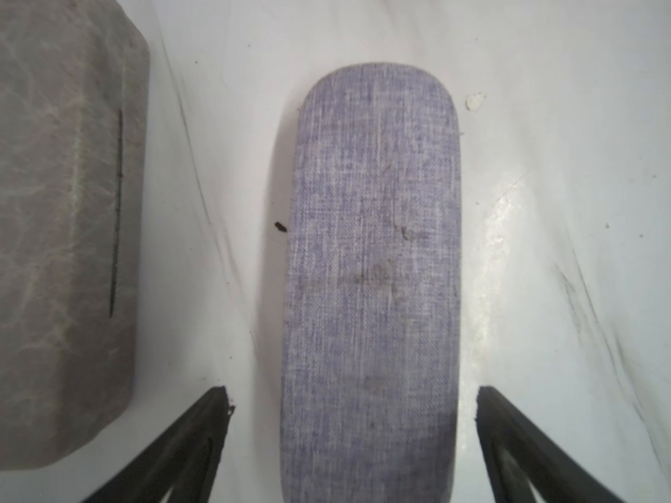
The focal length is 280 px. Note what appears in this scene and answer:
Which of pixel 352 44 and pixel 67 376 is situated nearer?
pixel 67 376

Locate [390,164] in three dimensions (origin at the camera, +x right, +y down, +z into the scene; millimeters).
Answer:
(18, -27, 90)

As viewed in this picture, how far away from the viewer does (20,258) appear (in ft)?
0.323

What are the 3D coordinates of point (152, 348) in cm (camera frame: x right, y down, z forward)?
(-7.9, 3.9, 12.8)

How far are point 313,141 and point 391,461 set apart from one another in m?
0.095

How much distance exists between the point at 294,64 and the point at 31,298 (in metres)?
0.128

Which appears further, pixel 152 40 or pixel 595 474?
pixel 152 40

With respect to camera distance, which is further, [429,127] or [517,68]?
[517,68]

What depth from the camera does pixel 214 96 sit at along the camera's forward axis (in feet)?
0.433

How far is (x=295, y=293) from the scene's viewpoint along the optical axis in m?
0.090

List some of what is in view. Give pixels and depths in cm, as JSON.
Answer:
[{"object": "grey marbled case", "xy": [41, 217], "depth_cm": 9.9}, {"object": "purple fabric eyeglass case", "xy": [373, 261], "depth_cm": 8.8}]

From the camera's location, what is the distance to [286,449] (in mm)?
87

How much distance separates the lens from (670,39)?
12.1cm

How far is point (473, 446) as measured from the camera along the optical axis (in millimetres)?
118

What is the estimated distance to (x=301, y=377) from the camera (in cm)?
8.8

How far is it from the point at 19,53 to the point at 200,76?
0.185ft

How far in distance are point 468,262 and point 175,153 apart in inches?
5.50

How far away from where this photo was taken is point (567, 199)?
12.1 centimetres
